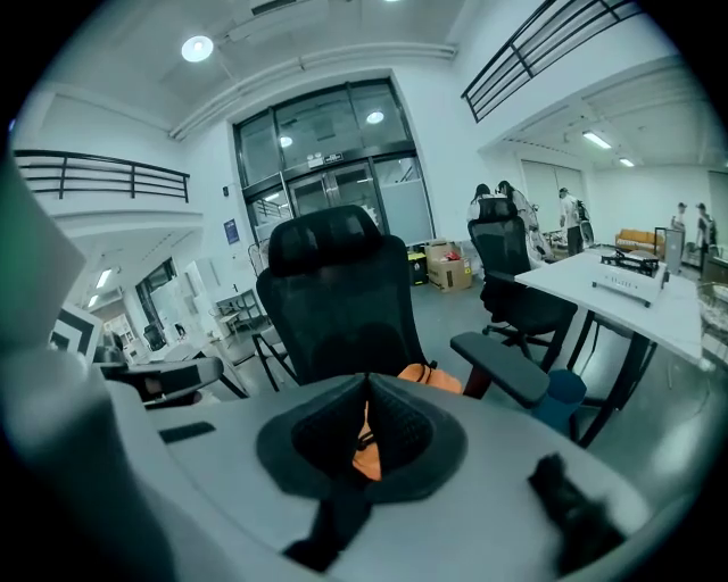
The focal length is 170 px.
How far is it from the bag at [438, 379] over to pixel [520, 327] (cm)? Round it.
67
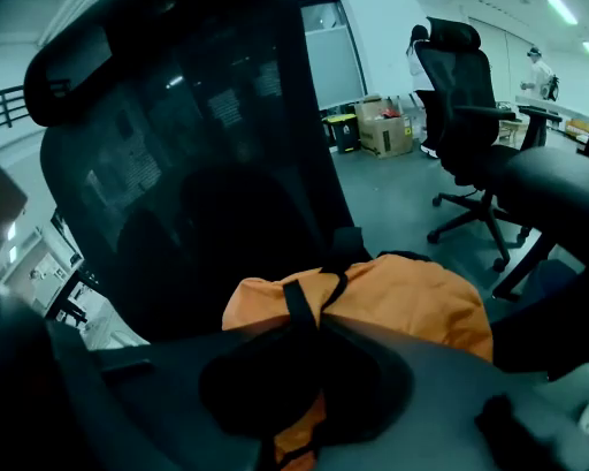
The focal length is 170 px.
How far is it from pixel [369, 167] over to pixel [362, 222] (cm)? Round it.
104
